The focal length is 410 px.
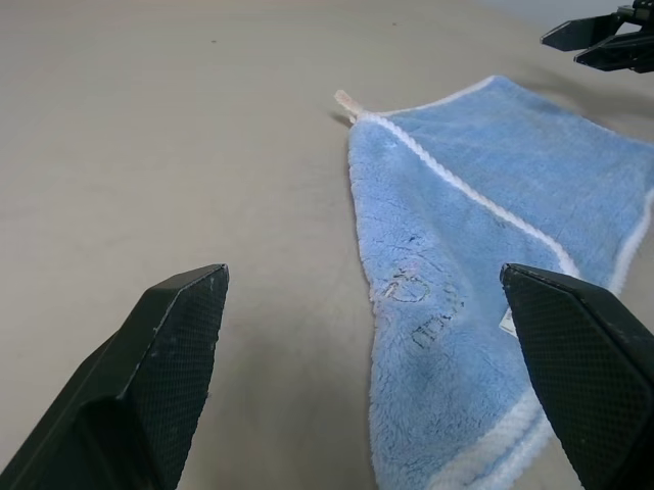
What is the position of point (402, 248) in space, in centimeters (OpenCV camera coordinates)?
(3.9, 0.1, 21.3)

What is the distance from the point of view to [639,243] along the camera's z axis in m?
0.270

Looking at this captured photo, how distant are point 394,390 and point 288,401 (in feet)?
0.139

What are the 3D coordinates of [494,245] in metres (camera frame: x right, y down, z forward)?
(0.099, -0.001, 0.238)

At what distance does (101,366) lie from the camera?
61 mm

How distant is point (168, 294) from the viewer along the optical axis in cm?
7.4

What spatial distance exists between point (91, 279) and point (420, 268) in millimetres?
162

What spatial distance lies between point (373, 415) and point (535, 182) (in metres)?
0.232

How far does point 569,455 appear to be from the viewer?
0.074 meters

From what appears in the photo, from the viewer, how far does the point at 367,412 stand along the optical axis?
15.9 cm

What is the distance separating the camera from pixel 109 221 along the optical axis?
226 millimetres

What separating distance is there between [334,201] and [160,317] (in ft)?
0.652

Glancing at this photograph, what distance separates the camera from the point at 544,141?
1.166 ft

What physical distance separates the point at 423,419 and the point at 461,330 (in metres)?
0.045

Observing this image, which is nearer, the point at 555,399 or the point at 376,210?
the point at 555,399

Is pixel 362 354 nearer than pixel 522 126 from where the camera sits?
Yes

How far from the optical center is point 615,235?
26.9 cm

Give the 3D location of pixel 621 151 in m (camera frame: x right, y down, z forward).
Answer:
(0.268, -0.087, 0.362)

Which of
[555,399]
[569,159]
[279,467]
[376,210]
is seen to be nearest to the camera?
[555,399]

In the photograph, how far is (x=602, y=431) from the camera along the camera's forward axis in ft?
0.214

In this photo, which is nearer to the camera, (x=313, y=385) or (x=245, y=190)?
(x=313, y=385)

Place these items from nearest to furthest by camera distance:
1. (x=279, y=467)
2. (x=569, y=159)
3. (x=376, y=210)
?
(x=279, y=467) < (x=376, y=210) < (x=569, y=159)

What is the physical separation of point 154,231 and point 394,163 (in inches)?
6.21
